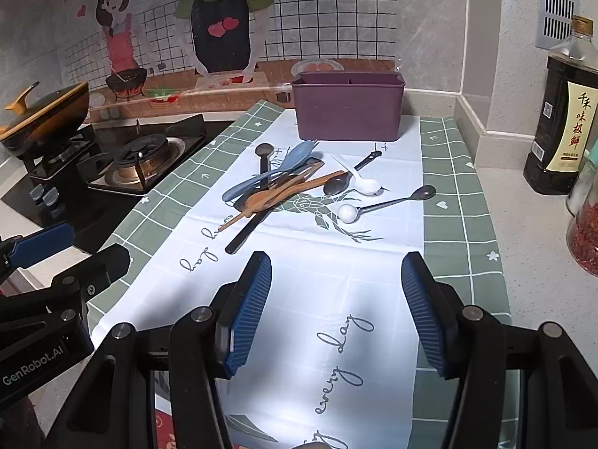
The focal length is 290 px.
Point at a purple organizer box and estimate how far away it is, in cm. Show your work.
Position in the image: (346, 105)
Endpoints: (295, 106), (401, 106)
Apparent size = 401 - 295 = 106 px
Actual size ≈ 18.0 cm
Distance from the camera = focal length · actual size / apparent size = 290 · 18.0 / 106 = 49.2 cm
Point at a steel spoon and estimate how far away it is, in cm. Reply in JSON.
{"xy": [349, 213], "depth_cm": 33.1}
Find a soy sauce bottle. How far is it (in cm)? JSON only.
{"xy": [576, 79], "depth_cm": 26.2}
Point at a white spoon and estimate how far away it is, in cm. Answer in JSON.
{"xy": [364, 186], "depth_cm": 39.0}
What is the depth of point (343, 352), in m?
0.205
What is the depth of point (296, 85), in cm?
45.9
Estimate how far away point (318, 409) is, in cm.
16.3
